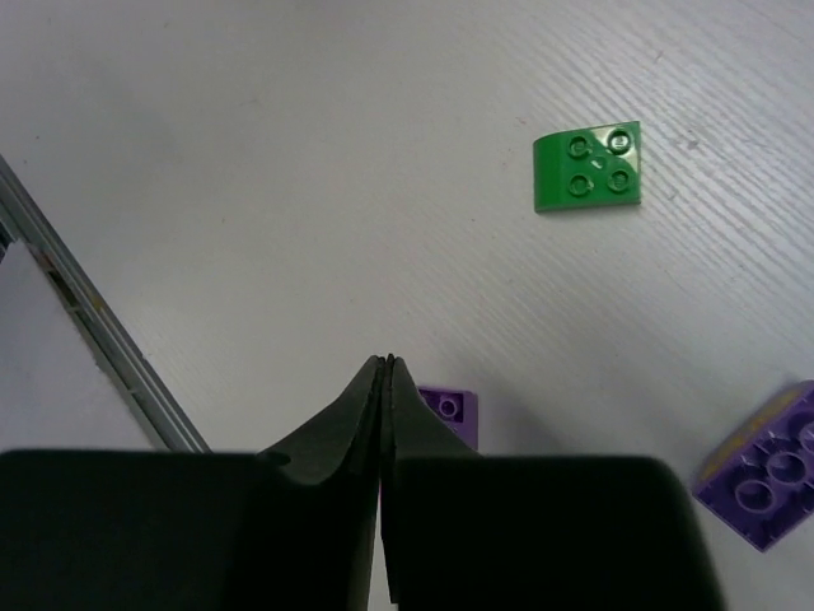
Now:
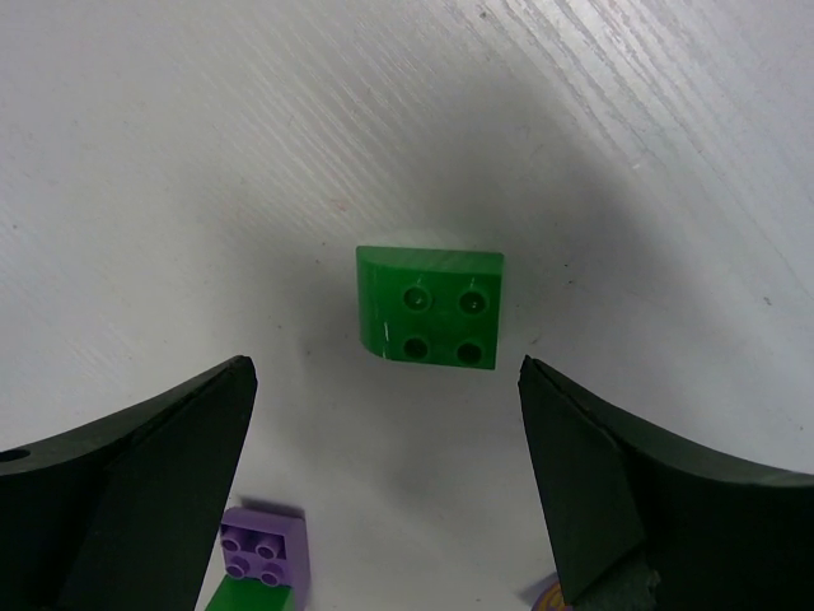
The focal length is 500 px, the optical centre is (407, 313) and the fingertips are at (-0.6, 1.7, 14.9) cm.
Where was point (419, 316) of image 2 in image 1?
[579, 161]
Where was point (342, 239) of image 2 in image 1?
[523, 140]
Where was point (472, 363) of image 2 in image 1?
[622, 191]
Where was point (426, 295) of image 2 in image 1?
[585, 140]
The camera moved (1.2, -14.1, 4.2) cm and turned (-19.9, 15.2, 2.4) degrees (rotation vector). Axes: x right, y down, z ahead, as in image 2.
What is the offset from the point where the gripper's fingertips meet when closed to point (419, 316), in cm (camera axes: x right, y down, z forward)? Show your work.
In image 1: (579, 161)
Lens distortion: small
Without the rotation = (579, 161) rotated by (19.9, -15.2, -2.4) degrees = (446, -51)
Disparity in y = -51 - 316 = -367 px
Pixels from centre = -51 - 313 = -364 px
Depth = (focal length × move down - pixels from centre × move ahead) / disparity = (500 × (-14.1) - (-364) × 4.2) / (-367) = (-7050 - (-1528.8)) / (-367) = -5521.2 / (-367) = 15.0 cm
Right of the camera = (x - centre x) × depth / focal length = (419 - 407) × 15.0 / 500 = 0.4 cm
Down from the camera = (y - centre y) × depth / focal length = (316 - 313) × 15.0 / 500 = 0.1 cm
Offset = (right, down, depth) - fingertips = (0.4, 0.1, 15.0) - (-0.6, 1.7, 14.9) = (1.0, -1.6, 0.1) cm
Between the fingers? maybe
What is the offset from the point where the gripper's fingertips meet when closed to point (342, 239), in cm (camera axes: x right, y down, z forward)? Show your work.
In image 1: (523, 140)
Lens distortion: small
Without the rotation = (523, 140) rotated by (19.9, -15.2, -2.4) degrees = (384, -87)
Disparity in y = -87 - 239 = -326 px
Pixels from centre = -87 - 313 = -400 px
Depth = (focal length × move down - pixels from centre × move ahead) / disparity = (500 × (-14.1) - (-400) × 4.2) / (-326) = (-7050 - (-1680)) / (-326) = -5370 / (-326) = 16.5 cm
Right of the camera = (x - centre x) × depth / focal length = (342 - 407) × 16.5 / 500 = -2.1 cm
Down from the camera = (y - centre y) × depth / focal length = (239 - 313) × 16.5 / 500 = -2.4 cm
Offset = (right, down, depth) - fingertips = (-2.1, -2.4, 16.5) - (-0.6, 1.7, 14.9) = (-1.5, -4.1, 1.6) cm
Between the fingers? no
